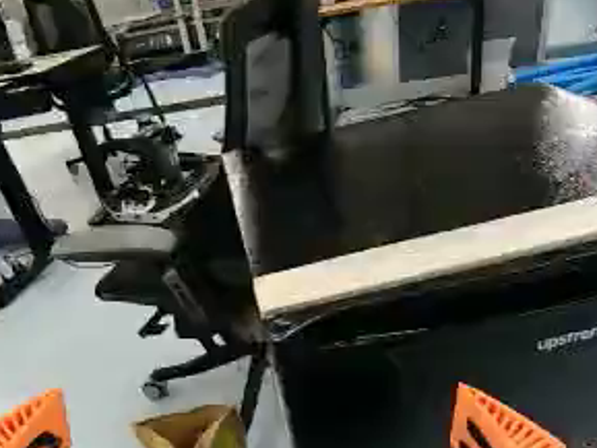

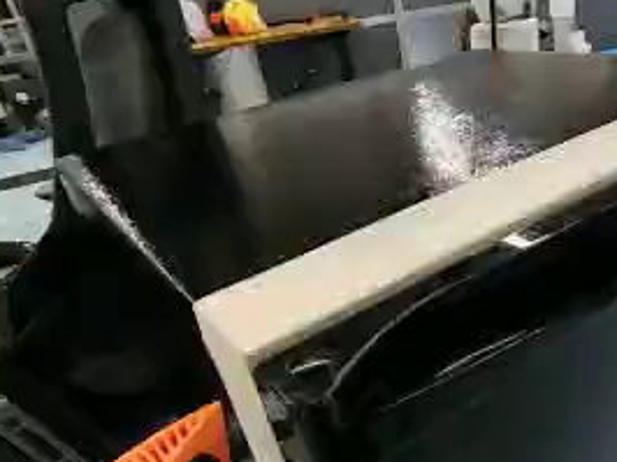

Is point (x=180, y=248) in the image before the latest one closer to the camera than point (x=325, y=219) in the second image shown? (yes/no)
no
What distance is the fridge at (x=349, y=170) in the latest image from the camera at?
0.316 m
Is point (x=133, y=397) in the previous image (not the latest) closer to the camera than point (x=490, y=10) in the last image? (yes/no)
yes
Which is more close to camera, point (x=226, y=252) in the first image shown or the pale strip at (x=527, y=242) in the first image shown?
the pale strip at (x=527, y=242) in the first image shown
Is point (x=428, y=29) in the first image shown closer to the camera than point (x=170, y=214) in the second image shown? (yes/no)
no
